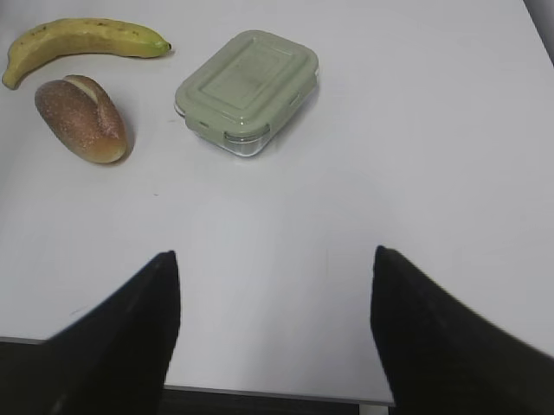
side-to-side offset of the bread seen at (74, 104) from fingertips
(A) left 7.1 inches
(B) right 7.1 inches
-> A
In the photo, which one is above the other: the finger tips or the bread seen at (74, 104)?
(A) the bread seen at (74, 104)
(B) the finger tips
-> A
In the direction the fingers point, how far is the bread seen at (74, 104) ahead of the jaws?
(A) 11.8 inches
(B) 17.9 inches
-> A
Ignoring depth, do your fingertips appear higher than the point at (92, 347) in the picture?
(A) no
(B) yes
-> B
